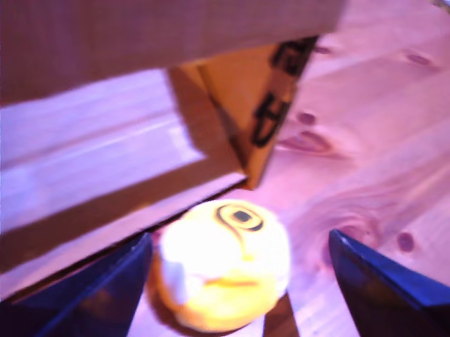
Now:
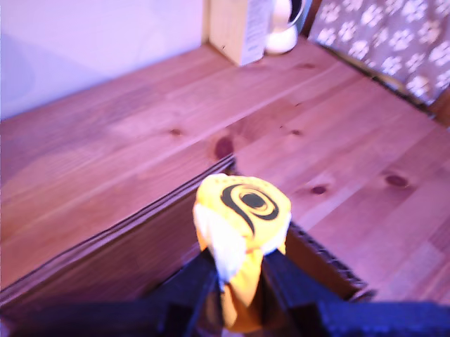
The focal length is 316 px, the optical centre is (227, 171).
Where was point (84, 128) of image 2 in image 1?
out of view
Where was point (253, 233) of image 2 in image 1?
moved
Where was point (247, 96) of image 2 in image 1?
out of view
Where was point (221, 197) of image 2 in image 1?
moved
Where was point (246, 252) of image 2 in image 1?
moved
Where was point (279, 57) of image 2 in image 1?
out of view
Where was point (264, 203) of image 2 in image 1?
moved
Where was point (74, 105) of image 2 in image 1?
out of view
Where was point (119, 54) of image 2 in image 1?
out of view
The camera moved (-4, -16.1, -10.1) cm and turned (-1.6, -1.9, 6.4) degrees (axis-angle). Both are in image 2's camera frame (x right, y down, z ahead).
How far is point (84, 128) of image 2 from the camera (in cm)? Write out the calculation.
Match in image 1: out of view, so can't triangulate
Depth ~ 43.4 cm
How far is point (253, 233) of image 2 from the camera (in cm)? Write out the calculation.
Match in image 1: it moved, so can't triangulate
Depth ~ 9.6 cm
